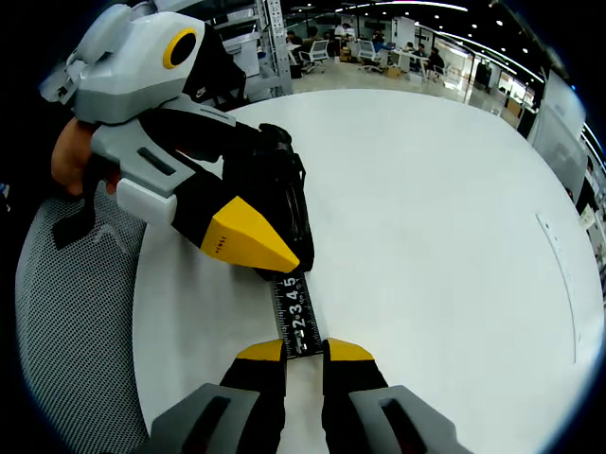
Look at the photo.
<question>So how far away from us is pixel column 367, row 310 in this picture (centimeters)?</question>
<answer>13.4</answer>
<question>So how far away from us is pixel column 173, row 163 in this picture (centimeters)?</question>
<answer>8.9</answer>
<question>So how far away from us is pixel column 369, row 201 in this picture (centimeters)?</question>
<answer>18.4</answer>
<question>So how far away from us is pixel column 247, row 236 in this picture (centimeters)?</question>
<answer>9.8</answer>
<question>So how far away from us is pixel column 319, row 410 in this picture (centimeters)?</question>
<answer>9.9</answer>
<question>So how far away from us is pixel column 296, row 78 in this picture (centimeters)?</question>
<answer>255.9</answer>
